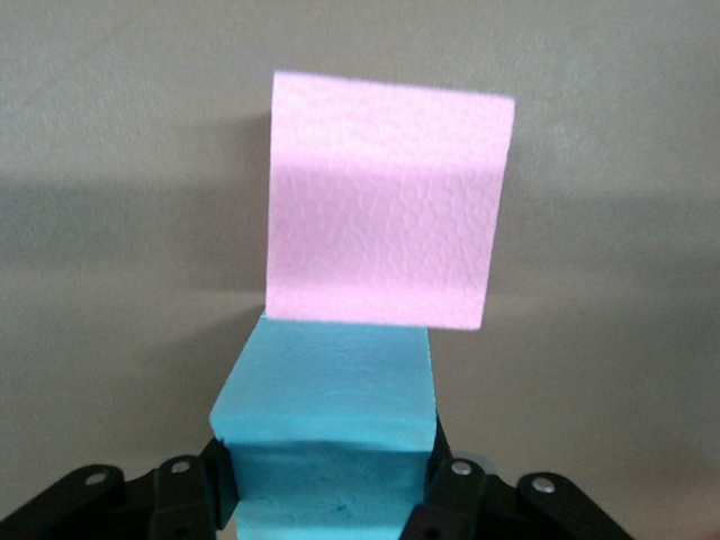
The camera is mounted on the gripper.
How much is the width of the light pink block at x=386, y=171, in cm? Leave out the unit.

5.7

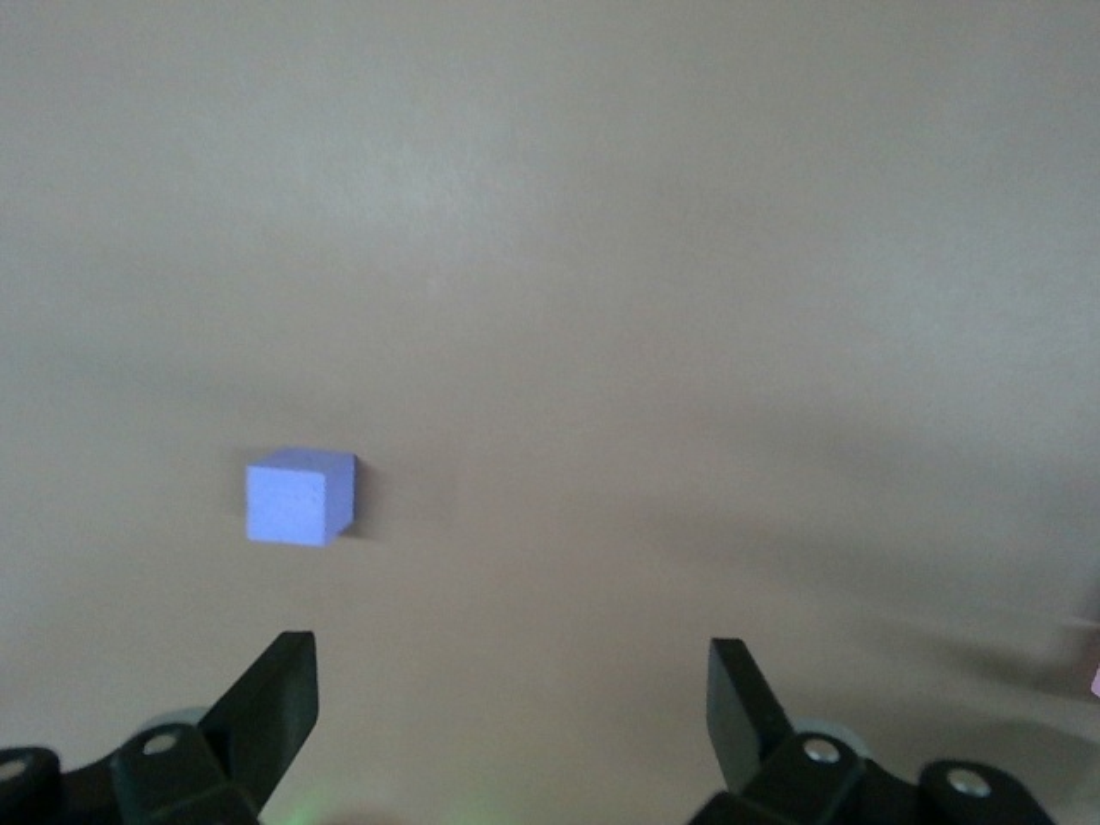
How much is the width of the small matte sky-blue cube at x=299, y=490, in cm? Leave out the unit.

8.0

